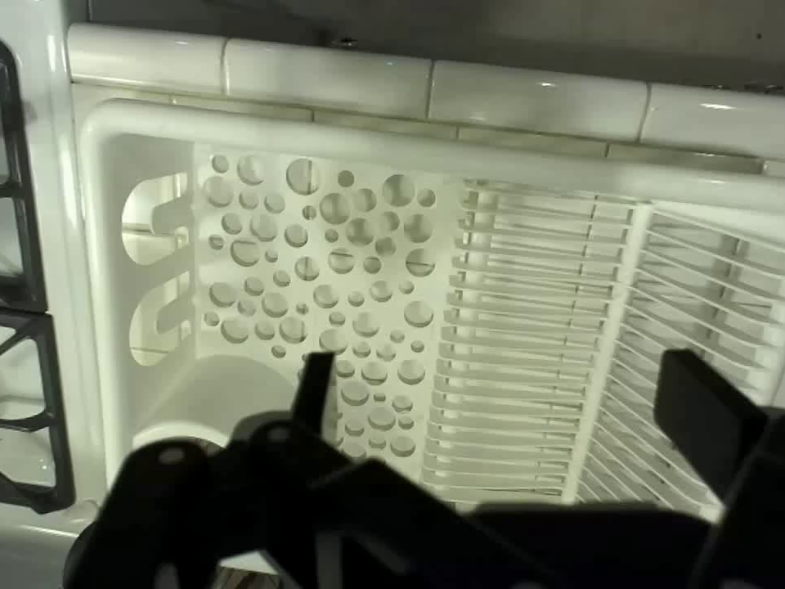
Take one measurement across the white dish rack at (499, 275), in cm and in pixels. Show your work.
Real size ~ 44.3 cm
Opposite edges: (91, 286), (784, 362)
Size in pixels = sqrt((784 - 91)**2 + (362 - 286)**2) = 697 px
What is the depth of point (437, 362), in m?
0.51
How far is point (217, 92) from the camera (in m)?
0.46
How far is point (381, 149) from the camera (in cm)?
35.6
